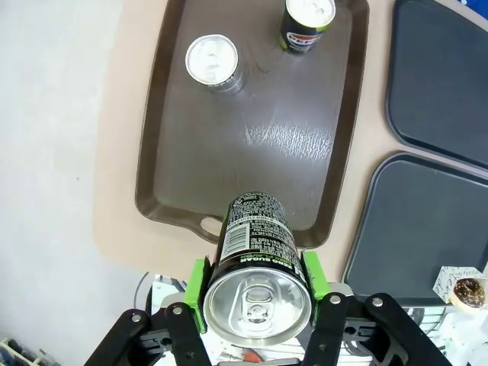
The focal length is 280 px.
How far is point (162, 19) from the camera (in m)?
0.327
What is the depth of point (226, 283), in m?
0.114
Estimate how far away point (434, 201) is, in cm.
38.5
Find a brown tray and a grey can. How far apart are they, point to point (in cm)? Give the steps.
Brown tray: at (275, 139), depth ≈ 37.9 cm
Grey can: at (212, 57), depth ≈ 25.0 cm
Difference in the image plane ≈ 9.6 cm
Depth difference = 37.9 − 25.0 = 12.9 cm
Straight-line distance = √(difference in the image plane² + depth difference²) = √(9.6² + 12.9²) = 16.1 cm
